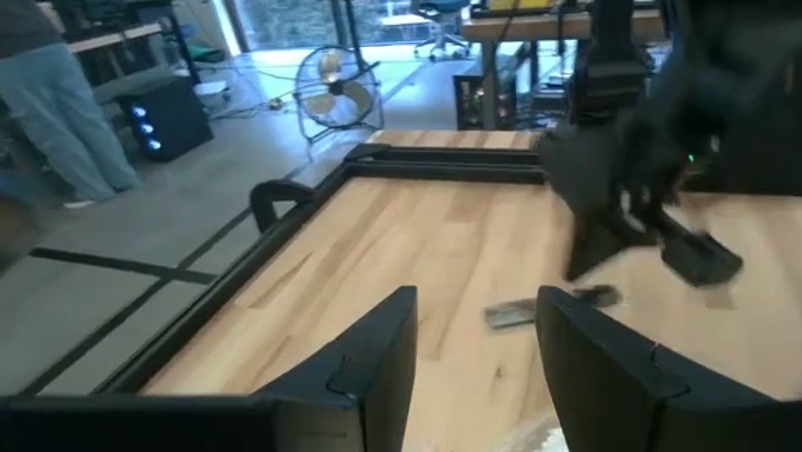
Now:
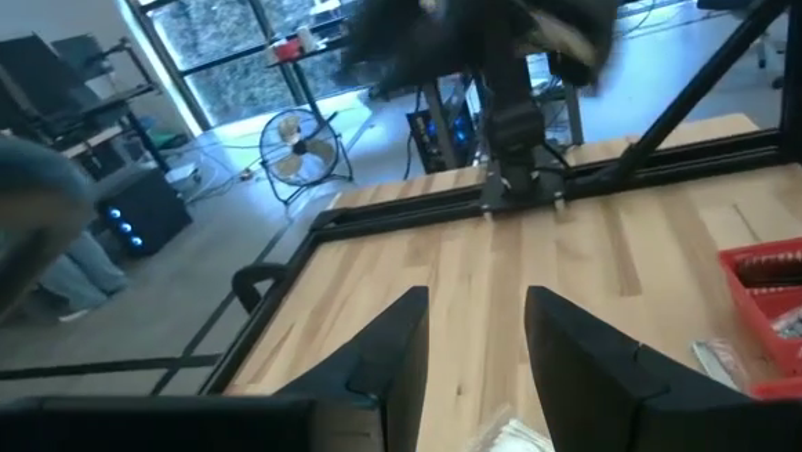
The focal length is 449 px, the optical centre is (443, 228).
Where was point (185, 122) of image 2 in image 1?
[225, 39]
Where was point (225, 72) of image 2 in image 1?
[274, 0]
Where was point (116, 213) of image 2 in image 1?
[140, 112]
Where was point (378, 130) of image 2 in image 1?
[417, 90]
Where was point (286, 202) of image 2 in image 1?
[310, 140]
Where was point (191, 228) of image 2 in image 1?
[210, 145]
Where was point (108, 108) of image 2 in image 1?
[152, 4]
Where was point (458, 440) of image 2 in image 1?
[493, 431]
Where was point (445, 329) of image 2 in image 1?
[487, 298]
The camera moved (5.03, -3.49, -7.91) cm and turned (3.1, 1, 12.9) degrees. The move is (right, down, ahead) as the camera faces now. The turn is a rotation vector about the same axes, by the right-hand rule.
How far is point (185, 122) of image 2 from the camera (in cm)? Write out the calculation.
Match in image 1: (225, 39)
Lens distortion: small
Without the rotation = (225, 39) rotated by (-3.1, -1, -12.9) degrees = (185, 119)
Shift in y = 119 - 122 = -3 px, too small to triangulate
Depth by eye ≈ 491.4 cm
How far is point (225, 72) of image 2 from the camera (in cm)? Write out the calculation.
Match in image 1: (274, 0)
Lens distortion: small
Without the rotation = (274, 0) rotated by (-3.1, -1, -12.9) degrees = (226, 71)
Shift in x = 226 - 225 = 1 px, too small to triangulate
Depth by eye ≈ 469.2 cm
